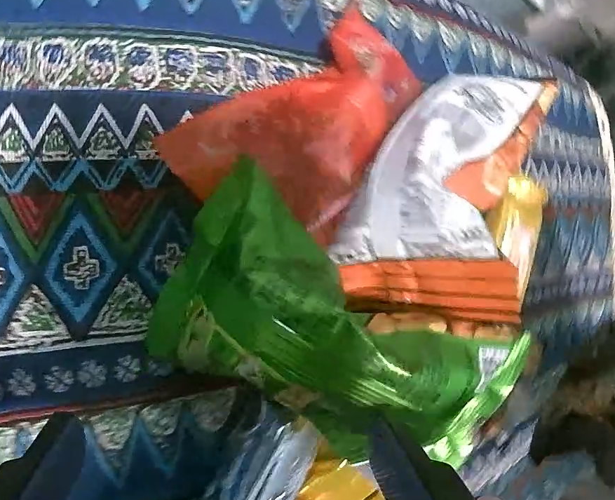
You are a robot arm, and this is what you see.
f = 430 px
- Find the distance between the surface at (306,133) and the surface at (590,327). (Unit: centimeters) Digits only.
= 33.6
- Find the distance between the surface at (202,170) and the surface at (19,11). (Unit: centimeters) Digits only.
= 10.7
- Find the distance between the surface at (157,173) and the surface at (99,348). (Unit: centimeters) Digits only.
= 7.3
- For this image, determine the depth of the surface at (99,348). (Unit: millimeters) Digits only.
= 144
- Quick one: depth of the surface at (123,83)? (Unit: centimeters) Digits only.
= 15.5
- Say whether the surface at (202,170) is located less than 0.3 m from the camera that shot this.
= Yep.
